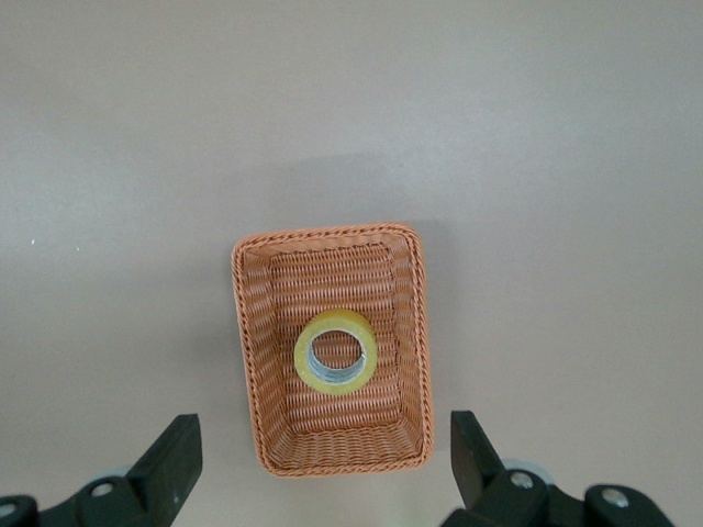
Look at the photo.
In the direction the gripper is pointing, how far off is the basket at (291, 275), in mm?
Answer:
about 440 millimeters
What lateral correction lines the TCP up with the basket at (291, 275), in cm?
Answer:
left by 7.3 centimeters
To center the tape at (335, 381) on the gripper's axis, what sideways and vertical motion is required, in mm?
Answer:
left by 11 millimeters, down by 148 millimeters
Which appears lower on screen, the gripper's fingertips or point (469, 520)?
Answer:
point (469, 520)
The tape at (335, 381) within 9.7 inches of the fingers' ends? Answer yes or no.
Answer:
no
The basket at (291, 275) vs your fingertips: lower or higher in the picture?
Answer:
higher
